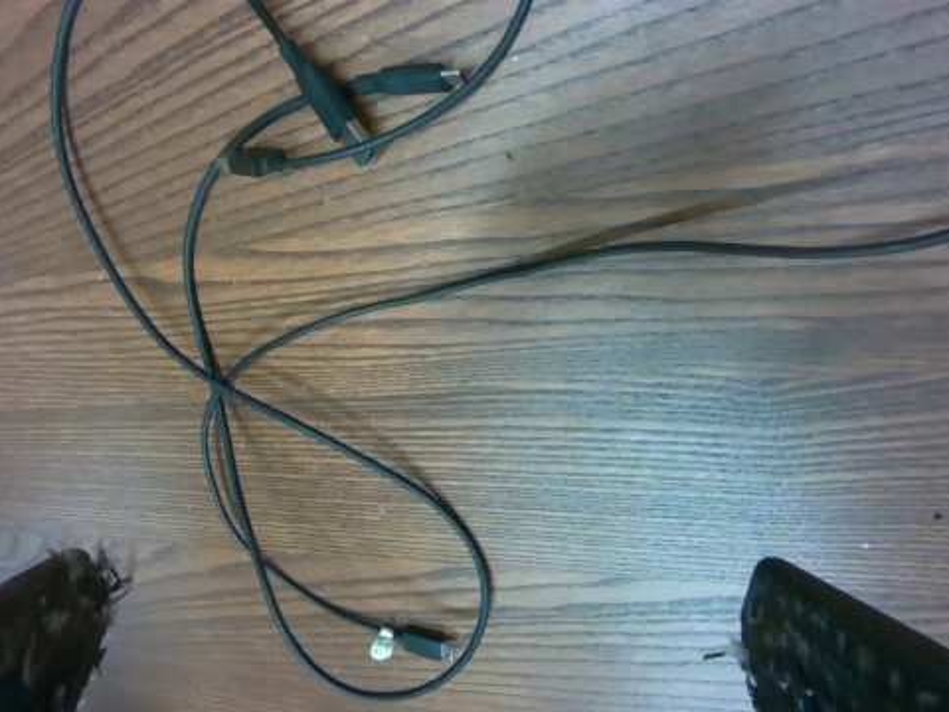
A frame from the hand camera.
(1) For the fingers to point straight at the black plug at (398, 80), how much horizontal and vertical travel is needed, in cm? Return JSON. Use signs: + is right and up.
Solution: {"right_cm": -1, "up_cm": 7}
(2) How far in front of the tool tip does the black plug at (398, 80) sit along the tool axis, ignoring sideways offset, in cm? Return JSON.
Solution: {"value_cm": 16}
